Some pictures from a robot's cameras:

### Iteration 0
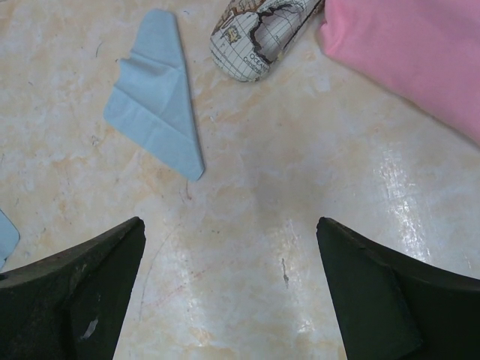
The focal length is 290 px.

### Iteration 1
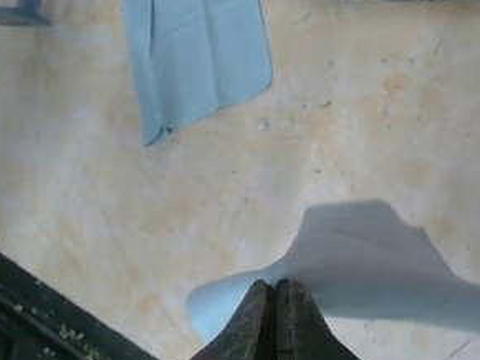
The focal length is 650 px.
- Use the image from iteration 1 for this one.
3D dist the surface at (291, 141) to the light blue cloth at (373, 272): 0.21 meters
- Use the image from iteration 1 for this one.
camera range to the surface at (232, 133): 0.40 meters
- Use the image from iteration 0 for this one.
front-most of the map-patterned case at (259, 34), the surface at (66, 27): the map-patterned case at (259, 34)
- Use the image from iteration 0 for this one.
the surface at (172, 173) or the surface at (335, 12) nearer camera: the surface at (335, 12)
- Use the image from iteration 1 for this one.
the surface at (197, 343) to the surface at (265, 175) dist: 0.11 meters
